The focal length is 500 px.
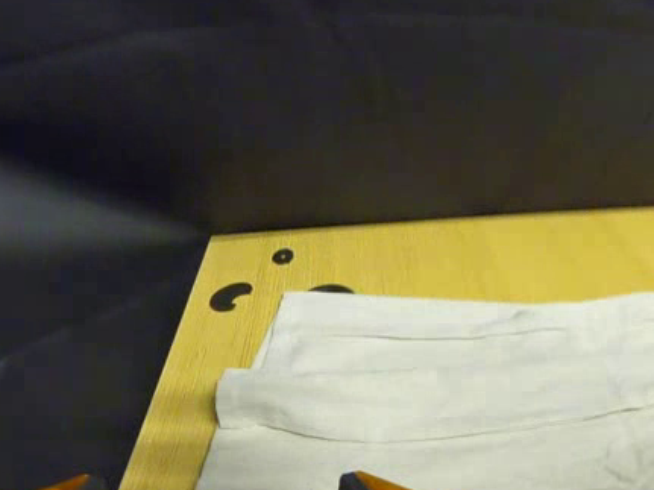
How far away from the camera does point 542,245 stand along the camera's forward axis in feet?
1.664

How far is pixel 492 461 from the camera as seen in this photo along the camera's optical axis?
0.953 ft

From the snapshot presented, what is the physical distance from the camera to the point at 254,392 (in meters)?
0.342

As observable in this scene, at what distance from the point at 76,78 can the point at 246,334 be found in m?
0.301

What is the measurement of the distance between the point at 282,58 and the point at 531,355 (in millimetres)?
336

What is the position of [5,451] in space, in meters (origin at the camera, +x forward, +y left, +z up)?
(0.446, 0.380, -0.290)

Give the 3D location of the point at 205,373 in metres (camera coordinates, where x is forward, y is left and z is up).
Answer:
(0.388, 0.100, -0.124)

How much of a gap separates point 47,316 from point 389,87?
0.453 metres

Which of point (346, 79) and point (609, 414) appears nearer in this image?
point (609, 414)

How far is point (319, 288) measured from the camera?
0.476 metres

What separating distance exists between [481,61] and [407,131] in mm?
102

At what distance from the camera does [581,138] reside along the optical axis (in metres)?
0.426

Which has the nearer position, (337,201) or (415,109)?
(415,109)

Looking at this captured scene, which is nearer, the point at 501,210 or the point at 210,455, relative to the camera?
the point at 210,455

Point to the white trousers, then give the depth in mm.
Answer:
(553,402), 327 mm

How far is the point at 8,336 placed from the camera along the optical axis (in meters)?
0.452

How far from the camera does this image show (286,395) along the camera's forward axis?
0.341 m

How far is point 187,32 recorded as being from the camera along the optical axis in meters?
0.331
